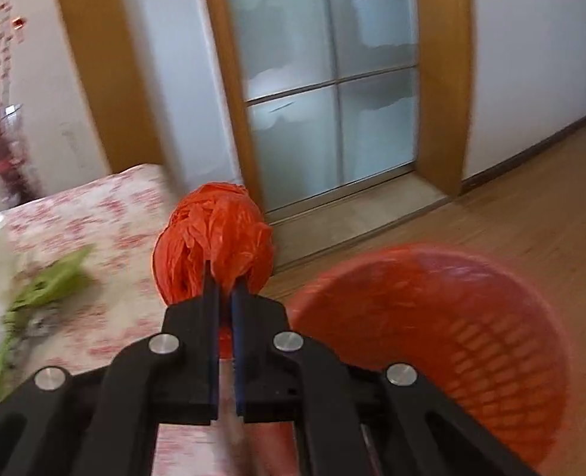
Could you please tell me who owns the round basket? Sorry, the photo can't show who owns it.
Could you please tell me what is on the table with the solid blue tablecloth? The tablecloth is actually pale with a reddish pattern.
Relative to the camera, is the round orange slotted plastic basket seen at x=465, y=330 nearer than the scrunched orange plastic bag seen at x=213, y=246? Yes or no? No
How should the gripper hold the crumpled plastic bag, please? Pinch it firmly, as thin plastic may slip.
